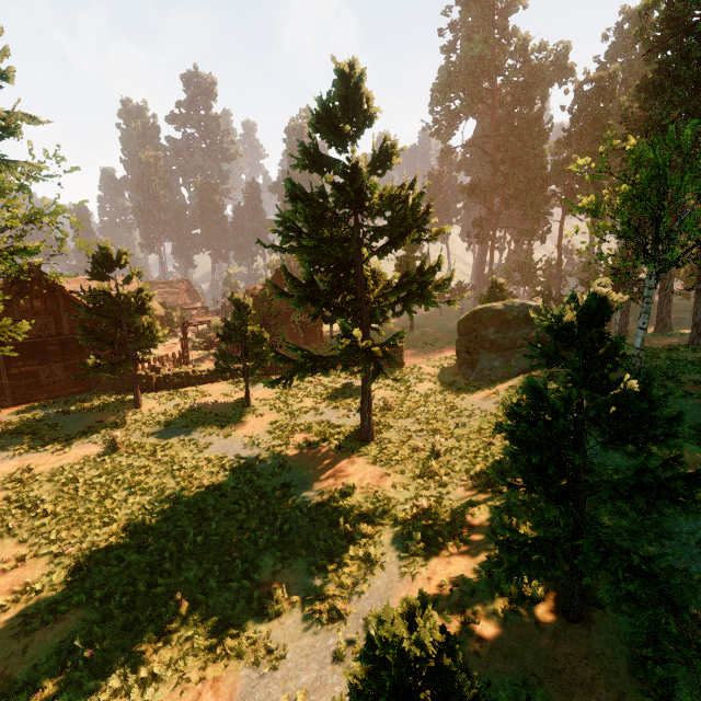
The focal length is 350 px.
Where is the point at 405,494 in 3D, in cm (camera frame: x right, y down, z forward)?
(189, 491, 1195)

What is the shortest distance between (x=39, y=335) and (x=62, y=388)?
11.2 ft

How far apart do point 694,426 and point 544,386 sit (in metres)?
10.8

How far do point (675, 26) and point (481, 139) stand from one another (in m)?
38.3

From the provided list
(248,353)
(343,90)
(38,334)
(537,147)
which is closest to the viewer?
(343,90)

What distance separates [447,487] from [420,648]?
8.98m

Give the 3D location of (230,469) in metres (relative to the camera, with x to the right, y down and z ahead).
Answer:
(-4.81, 4.77, 14.06)

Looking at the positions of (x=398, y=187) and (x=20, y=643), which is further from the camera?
(x=398, y=187)

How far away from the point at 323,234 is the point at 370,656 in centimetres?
1353

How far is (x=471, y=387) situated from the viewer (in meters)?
20.8

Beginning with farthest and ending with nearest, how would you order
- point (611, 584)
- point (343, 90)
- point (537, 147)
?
point (537, 147) → point (343, 90) → point (611, 584)

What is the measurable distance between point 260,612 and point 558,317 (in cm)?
934

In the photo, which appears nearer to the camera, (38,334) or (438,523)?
(438,523)

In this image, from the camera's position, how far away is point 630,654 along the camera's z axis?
19.3ft

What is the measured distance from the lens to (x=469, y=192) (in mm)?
52094

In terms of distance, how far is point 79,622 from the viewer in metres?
8.55

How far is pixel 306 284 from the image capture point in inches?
495

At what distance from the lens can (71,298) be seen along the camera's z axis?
2155cm

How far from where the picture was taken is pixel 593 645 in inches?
242

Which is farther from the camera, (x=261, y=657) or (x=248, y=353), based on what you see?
(x=248, y=353)

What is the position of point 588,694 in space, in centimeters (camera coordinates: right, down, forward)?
(372, 537, 547)

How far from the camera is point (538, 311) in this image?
69.1 ft

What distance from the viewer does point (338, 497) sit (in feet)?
40.4
